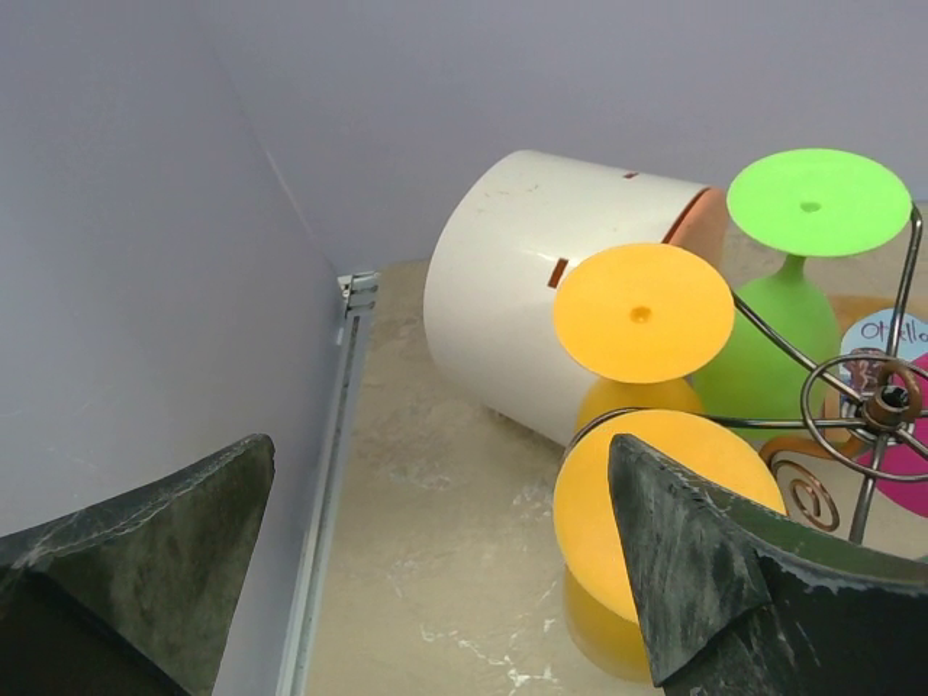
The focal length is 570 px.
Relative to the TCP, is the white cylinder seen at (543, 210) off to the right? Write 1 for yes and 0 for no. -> 1
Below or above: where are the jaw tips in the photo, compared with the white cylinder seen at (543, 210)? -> below
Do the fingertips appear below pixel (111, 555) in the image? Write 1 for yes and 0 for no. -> 0
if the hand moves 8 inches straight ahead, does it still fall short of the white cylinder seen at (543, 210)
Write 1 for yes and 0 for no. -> 1
